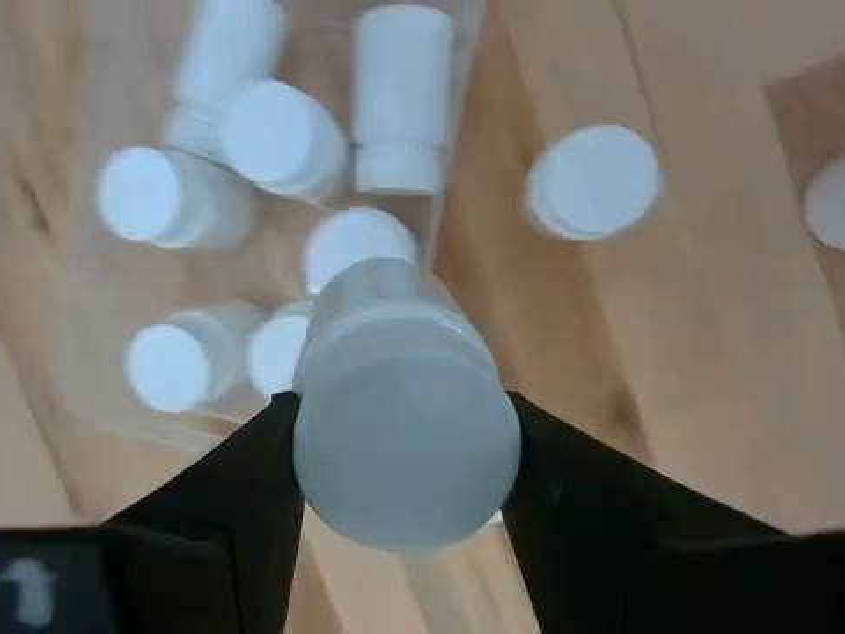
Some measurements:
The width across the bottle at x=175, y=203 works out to 0.04 m.
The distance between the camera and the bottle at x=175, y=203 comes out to 0.21 m.
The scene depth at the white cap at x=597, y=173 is 0.19 m.
